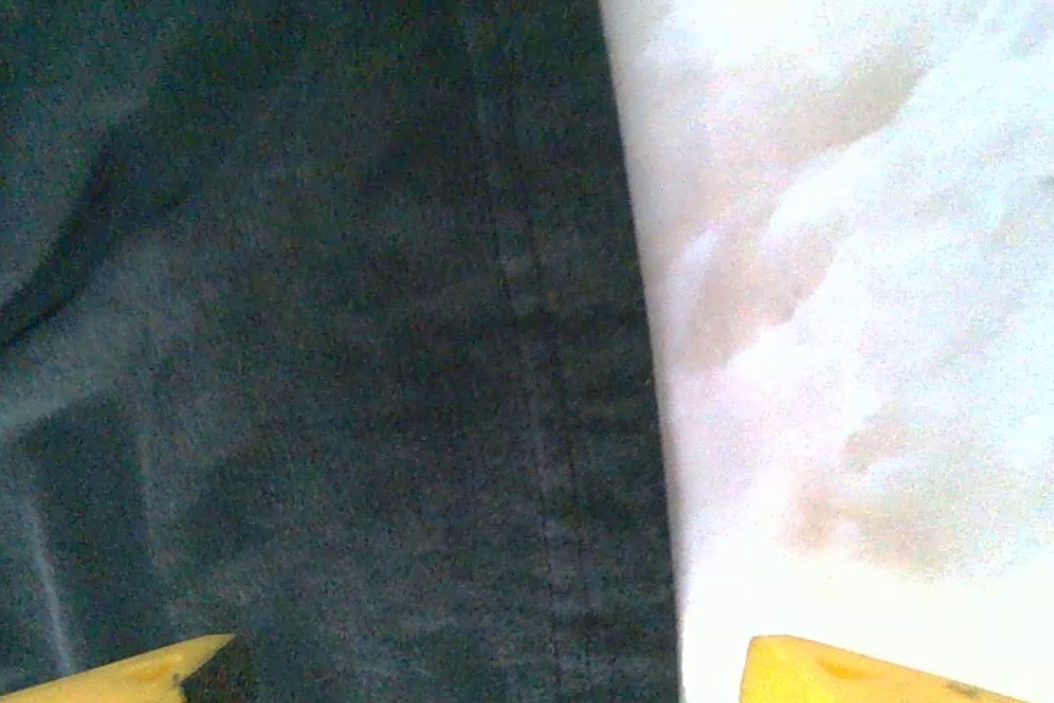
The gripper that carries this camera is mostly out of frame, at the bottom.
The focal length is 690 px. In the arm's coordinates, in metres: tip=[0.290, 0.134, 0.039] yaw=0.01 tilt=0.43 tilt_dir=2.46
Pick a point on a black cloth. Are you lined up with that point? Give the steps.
Black cloth: pixel (291, 362)
Spot straight below the gripper: (557, 573)
Offset right in the image ≈ -0.055 m
Offset up in the image ≈ 0.036 m
Image right, in the arm's axes = (cos(yaw), sin(yaw)) = (cos(0.01), sin(0.01)) = (1.000, 0.010)
Image up, in the arm's axes = (-sin(yaw), cos(yaw)) = (-0.010, 1.000)
Move = offset right · image right + offset up · image up = -0.055 · (1.000, 0.010) + 0.036 · (-0.010, 1.000) = (-0.055, 0.035) m
Goal = tip + move = (0.290, 0.134) + (-0.055, 0.035) = (0.235, 0.169) m
Distance to move = √((-0.055)² + 0.035²) = 0.065 m
Lined up (within 0.02 m)? 0.065 ≥ 0.02, so no
